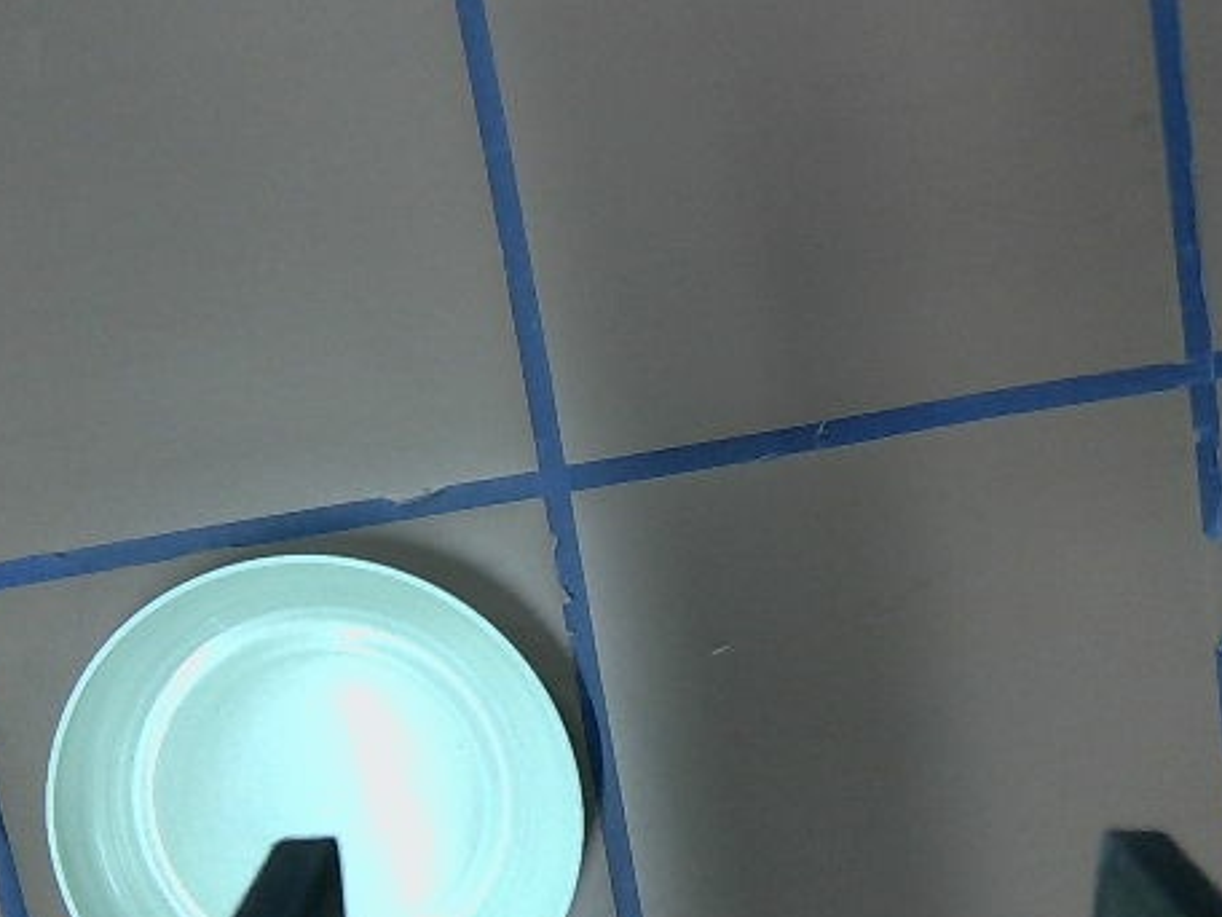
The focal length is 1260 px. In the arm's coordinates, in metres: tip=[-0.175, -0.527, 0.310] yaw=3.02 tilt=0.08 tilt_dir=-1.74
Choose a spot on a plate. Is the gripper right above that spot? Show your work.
Plate: pixel (314, 808)
Going straight down, the gripper lands at: (674, 567)
Offset right in the image: about -0.139 m
Offset up in the image: about -0.091 m
Image right, in the arm's axes = (cos(yaw), sin(yaw)) = (cos(3.02), sin(3.02)) = (-0.993, 0.121)
Image up, in the arm's axes = (-sin(yaw), cos(yaw)) = (-0.121, -0.993)
Move = offset right * image right + offset up * image up = -0.139 * (-0.993, 0.121) + (-0.091) * (-0.121, -0.993) = (0.149, 0.074) m
New position = tip + move = (-0.175, -0.527) + (0.149, 0.074) = (-0.026, -0.453) m
Distance to move = sqrt(0.149^2 + 0.074^2) = 0.166 m
Lined up (within 0.02 m)? 0.166 >= 0.02, so no
